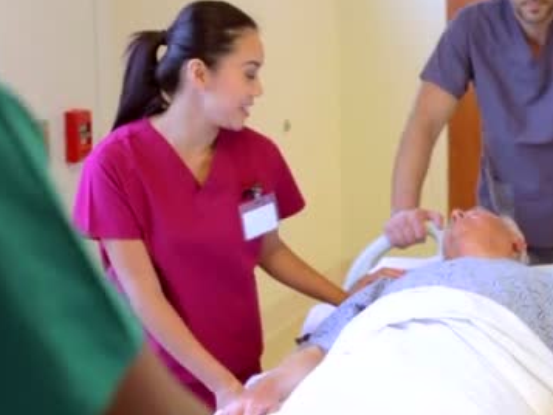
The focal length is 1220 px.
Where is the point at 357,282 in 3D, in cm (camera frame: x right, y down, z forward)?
(17, 16, 262)

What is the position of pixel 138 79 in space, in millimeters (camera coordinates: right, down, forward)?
(-256, -238, 2280)

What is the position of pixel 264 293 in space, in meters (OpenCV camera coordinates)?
(-0.05, 0.32, 4.48)

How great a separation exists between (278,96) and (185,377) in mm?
2506

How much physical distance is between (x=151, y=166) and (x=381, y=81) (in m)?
3.35

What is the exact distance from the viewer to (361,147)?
5.50 meters

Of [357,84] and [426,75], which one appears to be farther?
[357,84]

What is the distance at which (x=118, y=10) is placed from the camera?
330cm

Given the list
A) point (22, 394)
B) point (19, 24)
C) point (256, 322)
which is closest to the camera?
point (22, 394)

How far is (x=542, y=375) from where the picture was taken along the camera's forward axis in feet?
6.47

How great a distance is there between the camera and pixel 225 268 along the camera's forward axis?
2235mm

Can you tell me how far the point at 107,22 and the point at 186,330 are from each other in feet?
4.04

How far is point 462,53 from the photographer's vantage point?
2.94 metres

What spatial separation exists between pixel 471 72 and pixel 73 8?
38.7 inches

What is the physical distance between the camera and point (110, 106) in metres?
3.17

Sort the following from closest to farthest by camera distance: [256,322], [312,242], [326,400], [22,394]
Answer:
[22,394], [326,400], [256,322], [312,242]

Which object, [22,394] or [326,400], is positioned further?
[326,400]

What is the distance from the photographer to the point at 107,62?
123 inches

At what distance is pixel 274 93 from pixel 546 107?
183cm

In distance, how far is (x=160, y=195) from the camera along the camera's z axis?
2.17 metres

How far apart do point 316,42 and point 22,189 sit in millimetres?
4664

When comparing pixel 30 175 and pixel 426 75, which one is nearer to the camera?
pixel 30 175

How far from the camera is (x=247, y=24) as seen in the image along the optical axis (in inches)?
89.2
